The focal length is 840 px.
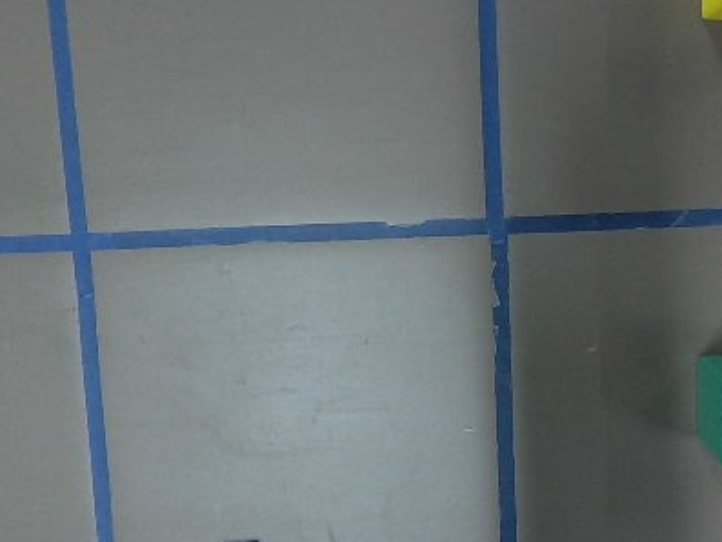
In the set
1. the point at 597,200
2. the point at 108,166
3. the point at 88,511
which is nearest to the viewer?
the point at 597,200

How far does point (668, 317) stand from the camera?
47.0 centimetres

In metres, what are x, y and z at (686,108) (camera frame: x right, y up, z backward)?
(0.181, 0.091, -0.452)

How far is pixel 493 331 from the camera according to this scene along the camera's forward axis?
48.4 cm

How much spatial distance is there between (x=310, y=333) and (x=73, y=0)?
22.9cm

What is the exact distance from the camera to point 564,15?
1.487 feet

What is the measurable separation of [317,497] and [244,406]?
0.07 meters

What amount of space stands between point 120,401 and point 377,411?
15.2 cm

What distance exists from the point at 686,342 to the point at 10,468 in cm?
40.8

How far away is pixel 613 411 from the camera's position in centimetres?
48.2

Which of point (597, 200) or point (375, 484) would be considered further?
point (375, 484)

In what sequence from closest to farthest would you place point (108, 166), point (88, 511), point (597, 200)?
point (597, 200) → point (108, 166) → point (88, 511)

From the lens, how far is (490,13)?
1.503 ft

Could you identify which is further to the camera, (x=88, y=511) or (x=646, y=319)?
(x=88, y=511)

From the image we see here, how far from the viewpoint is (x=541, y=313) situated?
479 millimetres

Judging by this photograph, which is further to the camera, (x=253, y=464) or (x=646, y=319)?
(x=253, y=464)

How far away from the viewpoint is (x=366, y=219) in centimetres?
48.3

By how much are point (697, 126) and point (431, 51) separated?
15.5 cm

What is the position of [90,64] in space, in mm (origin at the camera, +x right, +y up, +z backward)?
(-152, 117, -490)

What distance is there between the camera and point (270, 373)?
50.4 cm

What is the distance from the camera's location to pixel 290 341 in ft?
1.64

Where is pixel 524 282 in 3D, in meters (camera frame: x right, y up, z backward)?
(0.094, -0.007, -0.477)

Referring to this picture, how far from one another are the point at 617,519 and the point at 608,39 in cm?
27.9
